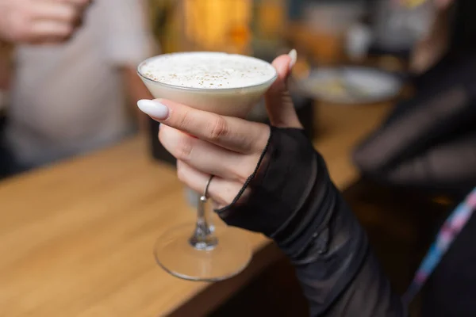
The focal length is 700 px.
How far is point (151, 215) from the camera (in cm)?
70.7
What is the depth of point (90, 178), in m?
0.78
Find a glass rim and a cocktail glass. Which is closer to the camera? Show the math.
Glass rim: pixel (205, 89), depth ≈ 49.6 cm
Cocktail glass: pixel (200, 236), depth ≈ 64.9 cm
Compare the depths: 49.6 < 64.9
Closer to the camera: glass rim
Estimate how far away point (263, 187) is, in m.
0.55
